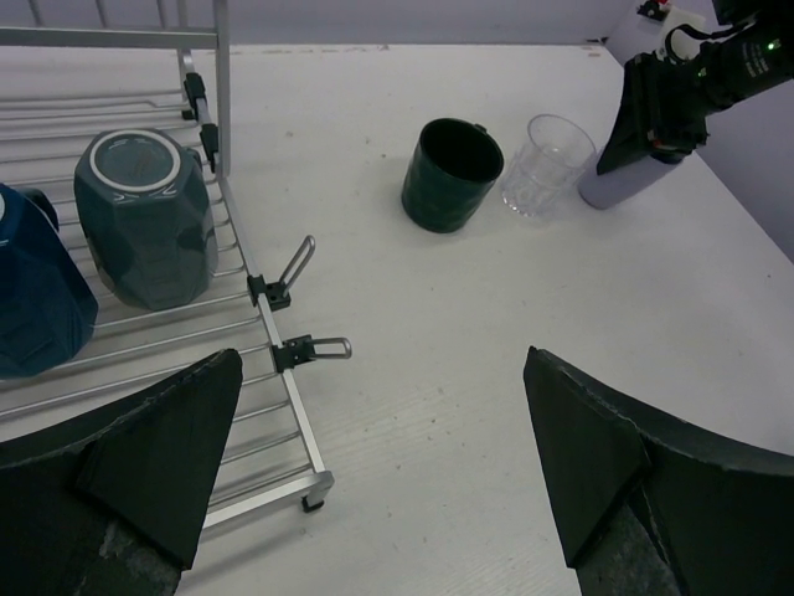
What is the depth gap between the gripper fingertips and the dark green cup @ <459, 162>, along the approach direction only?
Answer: Roughly 38.3 cm ahead of the tips.
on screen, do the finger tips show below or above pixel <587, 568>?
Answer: In the picture, the finger tips are above pixel <587, 568>.
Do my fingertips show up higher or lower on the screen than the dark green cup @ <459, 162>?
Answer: In the image, the fingertips appear lower than the dark green cup @ <459, 162>.
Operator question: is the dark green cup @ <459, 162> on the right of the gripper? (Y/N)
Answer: Y
